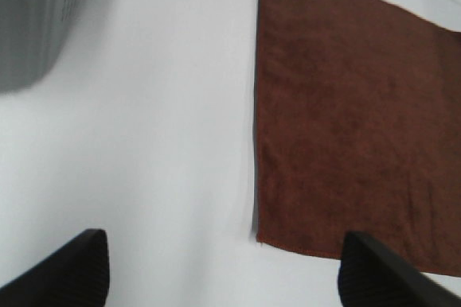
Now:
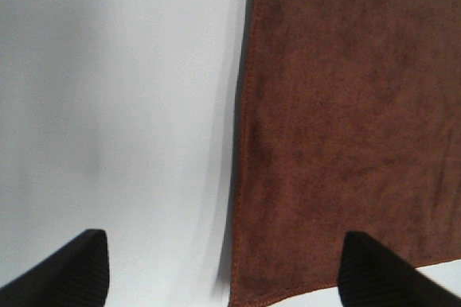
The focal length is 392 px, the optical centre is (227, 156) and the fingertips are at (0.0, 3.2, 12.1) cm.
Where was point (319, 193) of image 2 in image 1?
[312, 191]
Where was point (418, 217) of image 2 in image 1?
[399, 227]
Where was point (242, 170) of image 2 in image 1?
[260, 166]
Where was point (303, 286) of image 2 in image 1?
[311, 251]
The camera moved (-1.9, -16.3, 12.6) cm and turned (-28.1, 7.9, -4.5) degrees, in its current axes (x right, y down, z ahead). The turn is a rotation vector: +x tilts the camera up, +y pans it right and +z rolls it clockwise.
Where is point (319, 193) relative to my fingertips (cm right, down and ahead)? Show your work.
In image 1: (312, 191)
Lens distortion: small
Without the rotation = (312, 191) rotated by (28.1, -7.9, 4.5) degrees = (265, -4)
Parallax in y = -4 - 193 = -197 px
Pixels from centre = -4 - 156 = -160 px
Depth = (focal length × move down - pixels from centre × move ahead) / parallax = (392 × (-16.3) - (-160) × 12.6) / (-197) = (-6389.6 - (-2016)) / (-197) = -4373.6 / (-197) = 22.2 cm
Right of the camera = (x - centre x) × depth / focal length = (319 - 227) × 22.2 / 392 = 5.2 cm
Down from the camera = (y - centre y) × depth / focal length = (193 - 156) × 22.2 / 392 = 2.1 cm
Offset = (right, down, depth) - fingertips = (5.2, 2.1, 22.2) - (0.0, 3.2, 12.1) = (5.2, -1.1, 10.1) cm
Between the fingers? no
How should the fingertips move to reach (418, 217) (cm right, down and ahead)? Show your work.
In image 1: (399, 227)
Lens distortion: small
Without the rotation = (399, 227) rotated by (28.1, -7.9, 4.5) degrees = (342, 42)
Parallax in y = 42 - 217 = -175 px
Pixels from centre = 42 - 156 = -114 px
Depth = (focal length × move down - pixels from centre × move ahead) / parallax = (392 × (-16.3) - (-114) × 12.6) / (-175) = (-6389.6 - (-1436.4)) / (-175) = -4953.2 / (-175) = 28.3 cm
Right of the camera = (x - centre x) × depth / focal length = (418 - 227) × 28.3 / 392 = 13.8 cm
Down from the camera = (y - centre y) × depth / focal length = (217 - 156) × 28.3 / 392 = 4.4 cm
Offset = (right, down, depth) - fingertips = (13.8, 4.4, 28.3) - (0.0, 3.2, 12.1) = (13.8, 1.2, 16.2) cm
Between the fingers? no
